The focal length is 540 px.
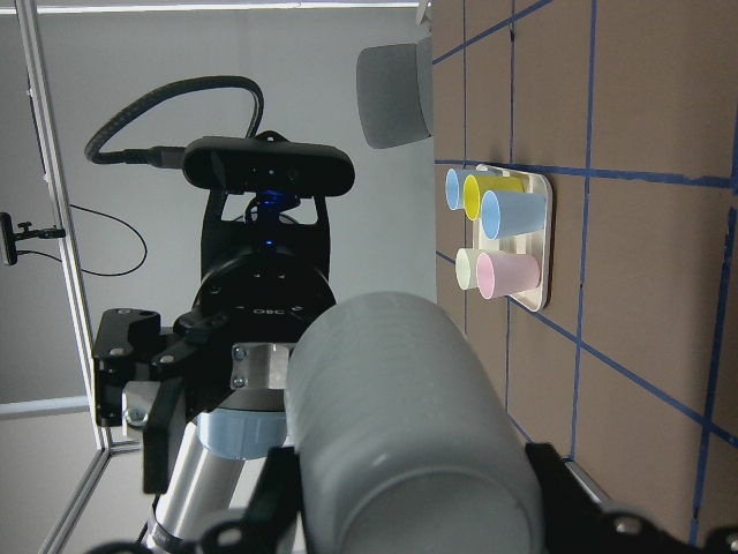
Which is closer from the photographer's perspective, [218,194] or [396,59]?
[218,194]

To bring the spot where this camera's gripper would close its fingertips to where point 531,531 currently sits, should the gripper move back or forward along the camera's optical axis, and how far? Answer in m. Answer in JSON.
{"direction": "back", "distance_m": 0.036}

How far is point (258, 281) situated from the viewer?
260 mm

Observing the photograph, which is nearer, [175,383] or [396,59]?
[175,383]

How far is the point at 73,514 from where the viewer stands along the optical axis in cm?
116.8

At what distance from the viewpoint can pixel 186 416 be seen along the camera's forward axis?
7.69 inches

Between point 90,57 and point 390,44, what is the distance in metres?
1.162

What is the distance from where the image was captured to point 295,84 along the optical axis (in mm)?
2154

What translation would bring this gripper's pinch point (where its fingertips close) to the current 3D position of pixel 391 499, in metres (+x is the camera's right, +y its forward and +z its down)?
(-0.007, -0.041, -0.008)

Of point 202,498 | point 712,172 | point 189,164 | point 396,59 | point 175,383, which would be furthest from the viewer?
point 396,59

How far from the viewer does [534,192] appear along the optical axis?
83.6 cm

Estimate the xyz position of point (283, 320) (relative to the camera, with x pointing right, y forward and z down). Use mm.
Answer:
(-39, 238, 19)

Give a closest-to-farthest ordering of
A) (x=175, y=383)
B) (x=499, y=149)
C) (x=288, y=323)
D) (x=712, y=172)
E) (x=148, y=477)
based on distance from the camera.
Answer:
(x=148, y=477), (x=175, y=383), (x=288, y=323), (x=712, y=172), (x=499, y=149)

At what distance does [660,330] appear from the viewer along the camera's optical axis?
23.26 inches

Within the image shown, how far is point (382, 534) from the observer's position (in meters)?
0.121

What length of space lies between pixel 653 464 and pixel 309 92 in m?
1.905

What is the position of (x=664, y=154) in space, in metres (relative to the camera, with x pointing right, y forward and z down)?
(0.308, 0.561, -0.129)

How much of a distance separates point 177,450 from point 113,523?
1341mm

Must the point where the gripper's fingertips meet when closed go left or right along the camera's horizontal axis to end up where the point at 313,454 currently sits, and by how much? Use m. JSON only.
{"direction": "left", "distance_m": 0.026}

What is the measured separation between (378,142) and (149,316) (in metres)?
1.885

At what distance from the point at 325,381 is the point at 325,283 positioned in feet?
0.388

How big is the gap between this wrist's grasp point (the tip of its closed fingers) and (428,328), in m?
0.043

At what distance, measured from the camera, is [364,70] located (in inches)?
78.48

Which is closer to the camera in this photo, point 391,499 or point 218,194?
point 391,499

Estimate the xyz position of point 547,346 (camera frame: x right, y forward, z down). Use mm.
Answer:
(282, 861, 112)

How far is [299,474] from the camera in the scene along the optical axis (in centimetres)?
14.0

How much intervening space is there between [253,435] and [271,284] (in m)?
0.130
